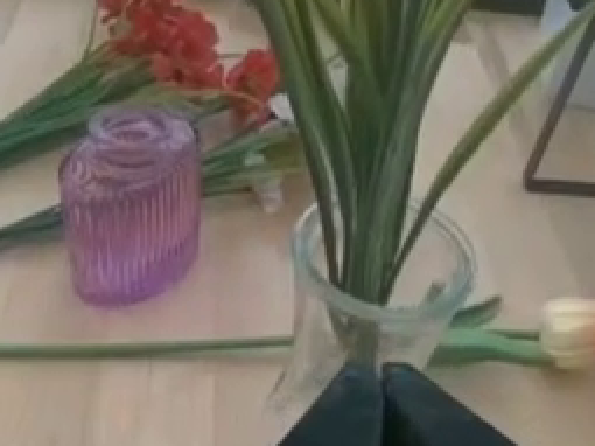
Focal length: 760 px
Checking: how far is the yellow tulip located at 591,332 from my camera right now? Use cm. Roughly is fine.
33 cm
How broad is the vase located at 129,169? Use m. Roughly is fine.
0.06 m
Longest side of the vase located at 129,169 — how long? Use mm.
85 mm
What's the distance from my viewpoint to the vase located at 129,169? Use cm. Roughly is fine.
31 cm
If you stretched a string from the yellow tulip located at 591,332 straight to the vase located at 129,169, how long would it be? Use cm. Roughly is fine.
21 cm
